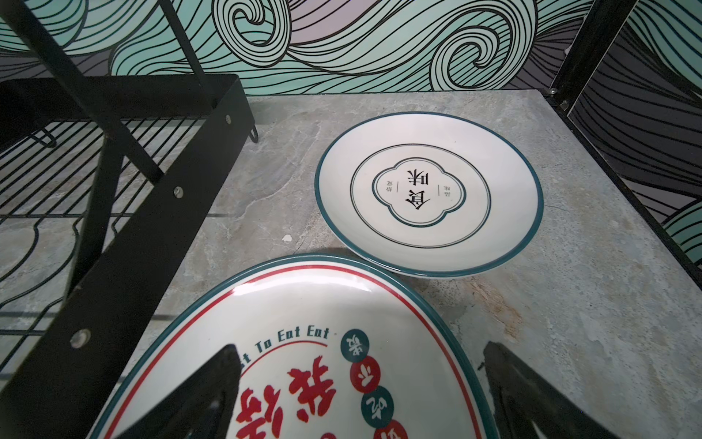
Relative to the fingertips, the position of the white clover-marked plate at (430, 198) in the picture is higher.
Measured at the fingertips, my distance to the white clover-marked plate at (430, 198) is 17.7 cm.
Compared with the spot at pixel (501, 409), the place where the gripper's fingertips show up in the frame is higher.
